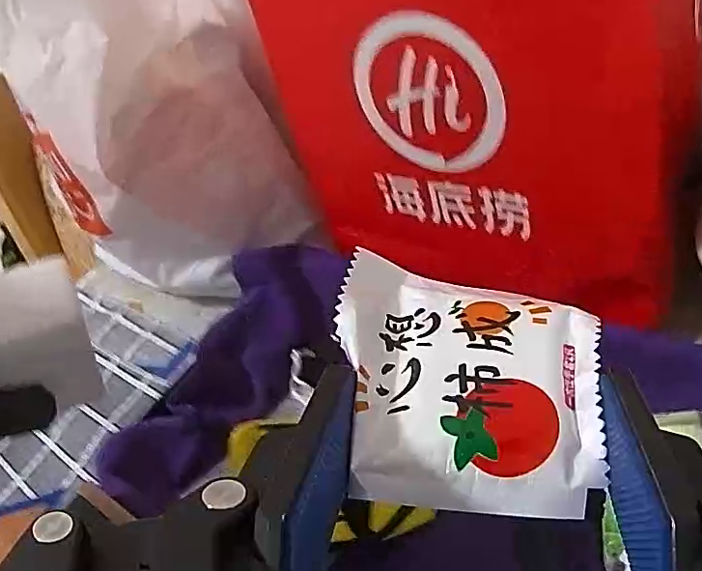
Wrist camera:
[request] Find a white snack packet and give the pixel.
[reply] <477, 394>
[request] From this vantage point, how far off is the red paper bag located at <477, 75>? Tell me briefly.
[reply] Around 25.2 cm.
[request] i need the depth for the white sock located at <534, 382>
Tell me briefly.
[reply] I don't see a white sock.
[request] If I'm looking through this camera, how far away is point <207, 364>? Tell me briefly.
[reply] 35.8 cm from the camera.
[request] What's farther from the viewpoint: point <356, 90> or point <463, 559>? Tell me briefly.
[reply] The farther one is point <356, 90>.
